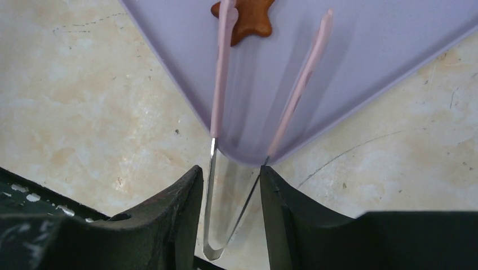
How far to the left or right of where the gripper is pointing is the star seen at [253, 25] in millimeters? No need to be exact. Right by 15 millimetres
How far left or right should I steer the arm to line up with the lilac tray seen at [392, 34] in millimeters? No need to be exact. Right by 116 millimetres
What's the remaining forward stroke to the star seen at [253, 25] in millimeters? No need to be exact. 100 millimetres
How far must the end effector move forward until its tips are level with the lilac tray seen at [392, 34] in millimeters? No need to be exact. 90 millimetres
